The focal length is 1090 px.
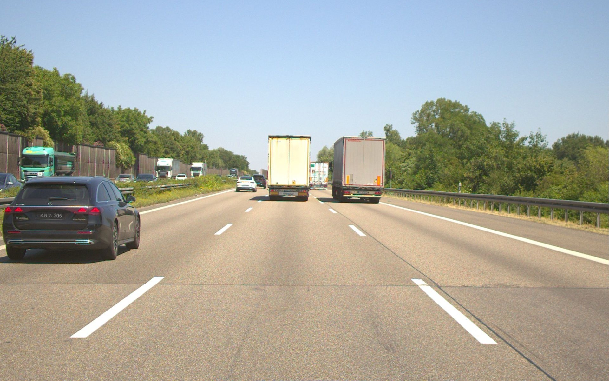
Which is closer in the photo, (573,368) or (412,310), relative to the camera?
(573,368)

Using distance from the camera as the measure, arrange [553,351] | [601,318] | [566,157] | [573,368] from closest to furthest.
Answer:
[573,368] → [553,351] → [601,318] → [566,157]

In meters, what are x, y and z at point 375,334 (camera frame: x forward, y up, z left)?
(10.42, -1.41, -0.70)

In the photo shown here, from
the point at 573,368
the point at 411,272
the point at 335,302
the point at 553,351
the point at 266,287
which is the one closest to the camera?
the point at 573,368

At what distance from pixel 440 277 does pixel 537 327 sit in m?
5.05

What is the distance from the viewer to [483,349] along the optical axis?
31.8 ft

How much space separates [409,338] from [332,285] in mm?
4681

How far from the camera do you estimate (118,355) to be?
29.5 feet

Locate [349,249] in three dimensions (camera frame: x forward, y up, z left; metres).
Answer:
(21.79, -1.25, -0.94)

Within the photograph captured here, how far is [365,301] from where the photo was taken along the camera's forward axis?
13.1m

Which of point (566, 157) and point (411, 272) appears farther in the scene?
point (566, 157)

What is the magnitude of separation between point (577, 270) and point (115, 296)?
7.96 meters

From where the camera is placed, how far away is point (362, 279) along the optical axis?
15.6 m

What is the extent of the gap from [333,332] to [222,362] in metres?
1.96

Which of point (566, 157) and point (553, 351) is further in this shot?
point (566, 157)

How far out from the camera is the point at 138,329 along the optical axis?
416 inches

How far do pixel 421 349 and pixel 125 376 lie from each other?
2.77m

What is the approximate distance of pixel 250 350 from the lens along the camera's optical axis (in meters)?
9.48

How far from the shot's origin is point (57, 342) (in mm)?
9721

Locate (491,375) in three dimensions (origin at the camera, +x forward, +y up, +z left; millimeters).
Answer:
(8443, -1458, -1470)

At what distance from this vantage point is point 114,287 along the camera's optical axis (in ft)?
46.8

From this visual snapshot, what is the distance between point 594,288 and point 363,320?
4739 mm

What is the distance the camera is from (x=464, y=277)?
16.2 meters
